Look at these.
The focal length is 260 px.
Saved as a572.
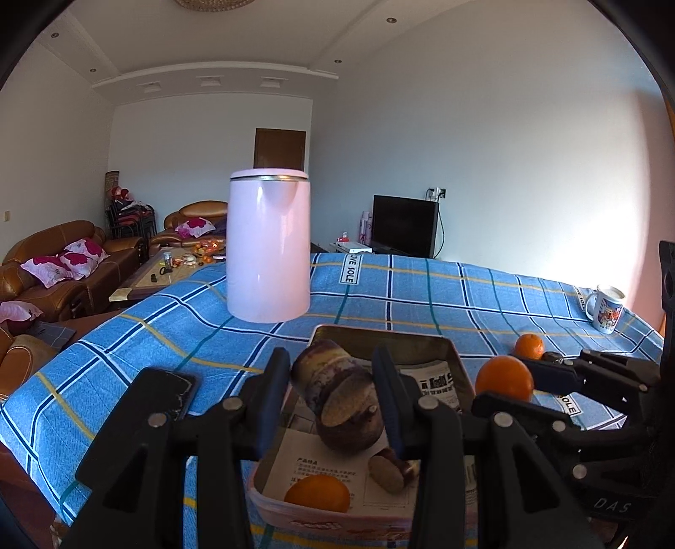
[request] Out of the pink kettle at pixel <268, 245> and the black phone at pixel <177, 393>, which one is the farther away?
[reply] The pink kettle, by depth.
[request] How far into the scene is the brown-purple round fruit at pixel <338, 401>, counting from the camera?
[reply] The brown-purple round fruit at pixel <338, 401> sits about 10.7 cm away.
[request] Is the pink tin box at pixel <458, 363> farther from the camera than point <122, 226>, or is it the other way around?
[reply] Point <122, 226> lies farther out.
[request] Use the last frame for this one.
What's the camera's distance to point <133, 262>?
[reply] About 228.3 cm.
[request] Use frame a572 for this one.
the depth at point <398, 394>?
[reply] It's about 8.2 cm away.
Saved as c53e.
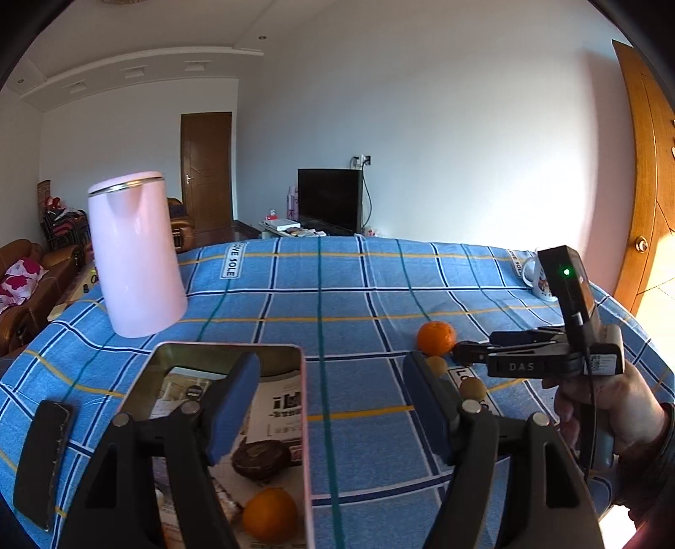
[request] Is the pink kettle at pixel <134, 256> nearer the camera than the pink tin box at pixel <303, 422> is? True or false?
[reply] false
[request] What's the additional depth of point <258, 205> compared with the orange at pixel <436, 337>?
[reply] It's 309.6 cm deeper.
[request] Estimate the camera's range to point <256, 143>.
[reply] Close to 302.2 cm.
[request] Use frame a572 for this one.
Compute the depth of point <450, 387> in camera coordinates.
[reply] The depth is 22.6 cm.
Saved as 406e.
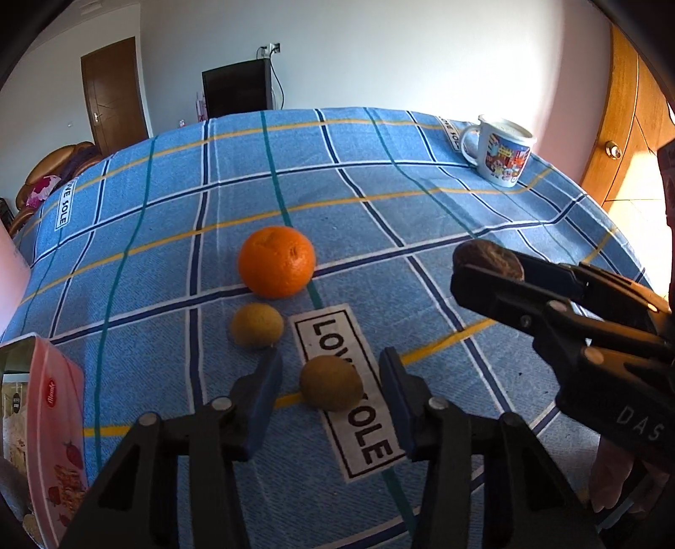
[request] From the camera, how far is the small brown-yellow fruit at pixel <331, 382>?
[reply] Depth: 10.5 cm.
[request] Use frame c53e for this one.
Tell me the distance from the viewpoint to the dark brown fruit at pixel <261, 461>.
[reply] Roughly 13.6 cm.
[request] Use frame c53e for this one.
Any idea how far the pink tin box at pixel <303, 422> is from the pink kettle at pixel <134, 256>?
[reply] Around 27.9 cm.
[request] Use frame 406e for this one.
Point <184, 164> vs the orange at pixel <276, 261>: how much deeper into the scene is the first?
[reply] 10.7 cm farther.
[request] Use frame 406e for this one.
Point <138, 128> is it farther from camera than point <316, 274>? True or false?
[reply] true
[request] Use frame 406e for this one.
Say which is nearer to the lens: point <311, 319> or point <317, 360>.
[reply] Point <317, 360> is closer.
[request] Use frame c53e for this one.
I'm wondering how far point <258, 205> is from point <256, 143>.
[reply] Somewhere around 89.4 cm.
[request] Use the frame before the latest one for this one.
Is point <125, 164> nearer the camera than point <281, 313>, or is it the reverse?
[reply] Point <281, 313> is closer to the camera.
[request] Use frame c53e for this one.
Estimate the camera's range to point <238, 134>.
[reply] 346.5 cm.
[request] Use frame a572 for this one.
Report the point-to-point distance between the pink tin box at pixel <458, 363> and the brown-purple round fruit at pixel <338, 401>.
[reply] Straight line: 17.1 cm.
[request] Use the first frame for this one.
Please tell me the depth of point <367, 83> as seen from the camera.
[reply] That's 222.4 cm.
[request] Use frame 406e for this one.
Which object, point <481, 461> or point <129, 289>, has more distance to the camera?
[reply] Point <129, 289> is deeper.
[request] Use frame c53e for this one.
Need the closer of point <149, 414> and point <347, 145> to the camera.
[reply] It looks like point <149, 414> is nearer.
